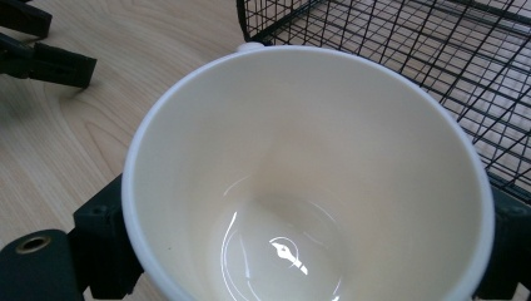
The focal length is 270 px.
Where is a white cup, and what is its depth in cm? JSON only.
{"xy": [307, 182], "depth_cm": 12.2}
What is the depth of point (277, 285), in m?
0.108
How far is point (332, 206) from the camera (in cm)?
12.1
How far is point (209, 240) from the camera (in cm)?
11.0
